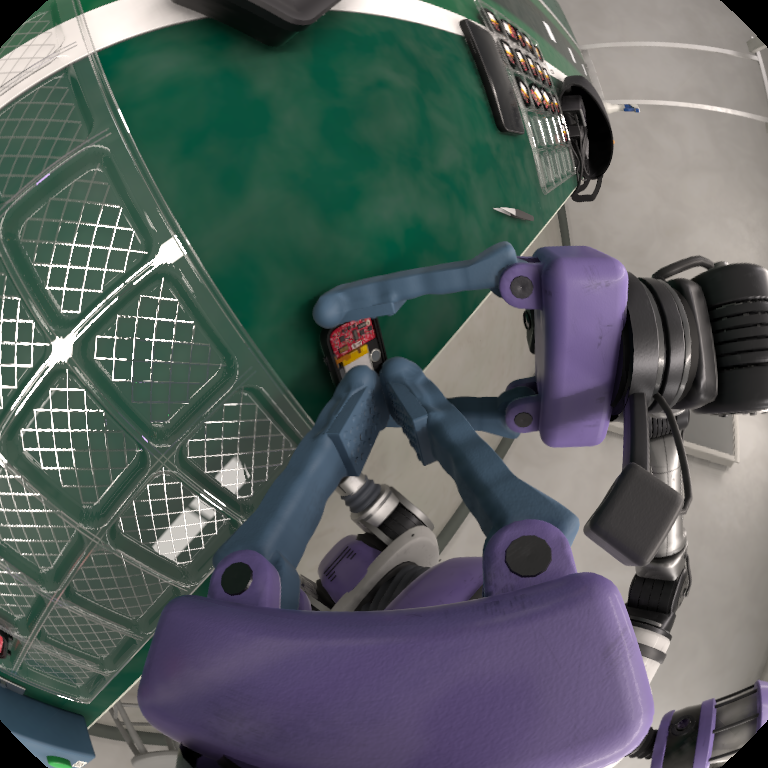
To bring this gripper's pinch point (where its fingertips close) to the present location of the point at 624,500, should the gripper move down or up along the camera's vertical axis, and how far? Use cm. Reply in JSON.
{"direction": "down", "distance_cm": 3.1}

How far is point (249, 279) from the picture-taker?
0.128m

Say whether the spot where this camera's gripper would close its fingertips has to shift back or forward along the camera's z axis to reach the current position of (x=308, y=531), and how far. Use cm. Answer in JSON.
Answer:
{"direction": "back", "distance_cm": 5.1}

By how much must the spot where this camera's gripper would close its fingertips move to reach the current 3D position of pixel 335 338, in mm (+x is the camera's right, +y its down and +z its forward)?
(-26, -26, 23)

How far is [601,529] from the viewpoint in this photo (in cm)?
6.3

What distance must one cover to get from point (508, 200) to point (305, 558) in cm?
141.9

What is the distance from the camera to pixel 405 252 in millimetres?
192

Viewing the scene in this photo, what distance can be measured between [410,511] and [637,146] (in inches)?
132.15

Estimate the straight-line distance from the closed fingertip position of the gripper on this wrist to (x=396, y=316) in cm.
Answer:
7.9

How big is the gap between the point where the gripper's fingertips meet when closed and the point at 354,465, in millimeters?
42

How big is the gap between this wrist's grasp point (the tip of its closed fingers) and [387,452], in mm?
1309

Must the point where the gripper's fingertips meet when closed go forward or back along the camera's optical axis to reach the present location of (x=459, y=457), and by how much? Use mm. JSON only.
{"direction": "back", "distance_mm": 57}

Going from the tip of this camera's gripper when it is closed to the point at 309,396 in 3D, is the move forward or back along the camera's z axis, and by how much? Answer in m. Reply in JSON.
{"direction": "forward", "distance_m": 0.031}

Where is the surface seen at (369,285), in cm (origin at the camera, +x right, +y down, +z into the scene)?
(-0.6, -4.3, 12.9)

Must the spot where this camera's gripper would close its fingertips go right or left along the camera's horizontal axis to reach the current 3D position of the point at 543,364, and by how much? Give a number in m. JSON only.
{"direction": "right", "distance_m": 0.066}

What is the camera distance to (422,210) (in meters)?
0.194

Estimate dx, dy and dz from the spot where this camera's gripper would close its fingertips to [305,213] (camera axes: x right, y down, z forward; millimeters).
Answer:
(-41, -89, 2)

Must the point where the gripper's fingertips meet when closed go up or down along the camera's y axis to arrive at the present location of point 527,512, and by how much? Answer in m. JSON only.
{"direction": "down", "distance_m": 0.026}

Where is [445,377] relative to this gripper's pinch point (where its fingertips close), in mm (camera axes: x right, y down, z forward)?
(325, -36, 1468)

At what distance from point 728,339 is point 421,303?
193 millimetres
